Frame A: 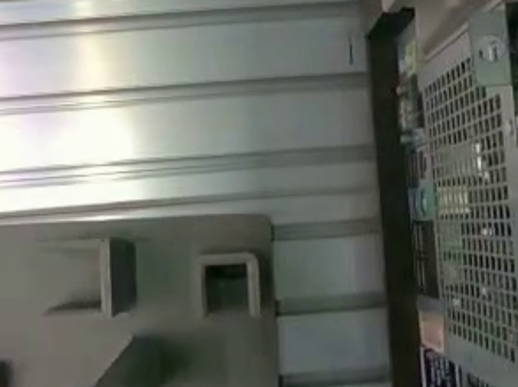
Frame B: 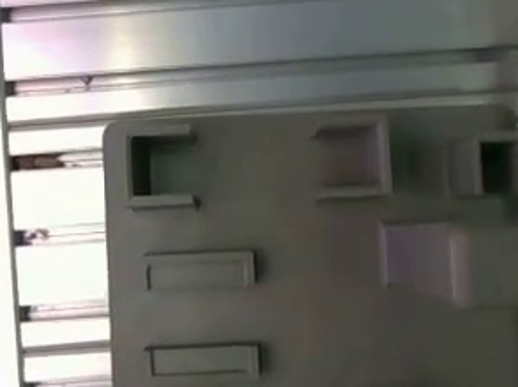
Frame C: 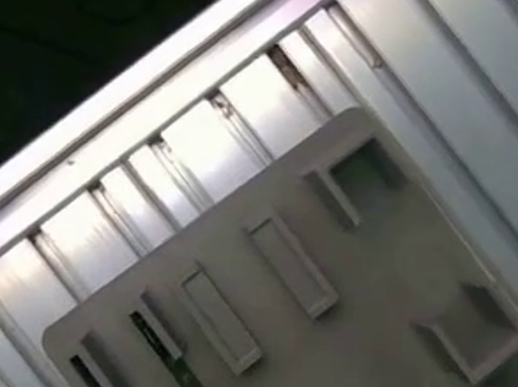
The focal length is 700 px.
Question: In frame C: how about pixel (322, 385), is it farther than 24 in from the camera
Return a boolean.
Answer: False

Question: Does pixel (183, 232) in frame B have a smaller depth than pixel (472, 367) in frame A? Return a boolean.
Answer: False

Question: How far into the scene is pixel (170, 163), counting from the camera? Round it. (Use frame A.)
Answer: 15 in.

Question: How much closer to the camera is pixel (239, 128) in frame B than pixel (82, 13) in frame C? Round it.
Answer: 32 in.

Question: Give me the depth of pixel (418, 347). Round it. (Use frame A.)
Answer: 14 in.

